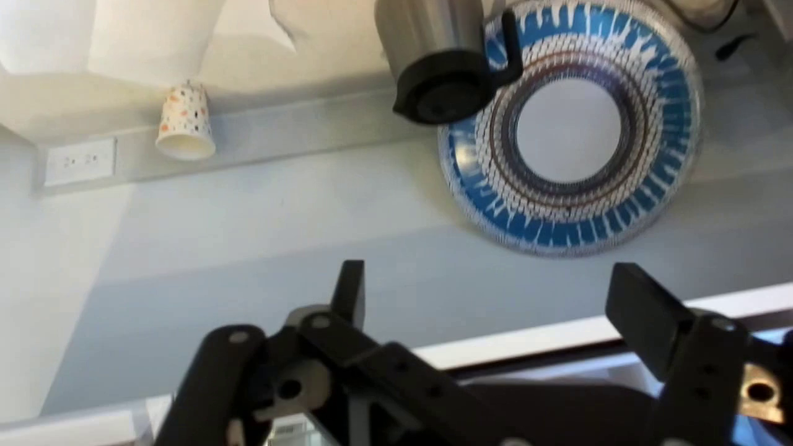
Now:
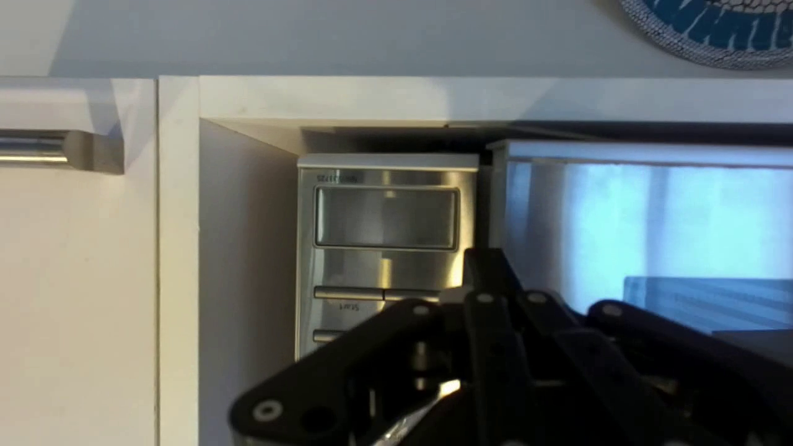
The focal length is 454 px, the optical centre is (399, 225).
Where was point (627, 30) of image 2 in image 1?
[496, 244]
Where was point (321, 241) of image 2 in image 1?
out of view
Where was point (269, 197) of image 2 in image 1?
out of view
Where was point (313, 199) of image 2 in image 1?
out of view
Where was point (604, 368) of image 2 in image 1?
on the gripper
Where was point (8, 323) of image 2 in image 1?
out of view
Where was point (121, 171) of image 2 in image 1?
out of view
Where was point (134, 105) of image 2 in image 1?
[158, 413]
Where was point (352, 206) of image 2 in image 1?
out of view
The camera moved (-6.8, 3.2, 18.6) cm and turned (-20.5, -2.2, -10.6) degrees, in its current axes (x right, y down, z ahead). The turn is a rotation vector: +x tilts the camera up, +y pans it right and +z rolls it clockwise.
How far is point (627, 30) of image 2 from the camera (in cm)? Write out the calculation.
In image 1: (496, 244)
Lens distortion: small
With the camera's turn undone = (496, 244) rotated by (20.5, 2.2, 10.6) degrees = (529, 98)
Parallax in x = 529 − 627 = -98 px
Pixels from centre = 529 − 399 = 130 px
Depth = (focal length × move right − pixels from centre × move ahead) / parallax = (454 × (-6.8) − 130 × 18.6) / (-98) = (-3087.2 − 2418) / (-98) = -5505.2 / (-98) = 56.2 cm
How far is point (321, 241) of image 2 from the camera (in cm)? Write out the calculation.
In image 1: out of view, so can't triangulate
Depth ≈ 21.9 cm
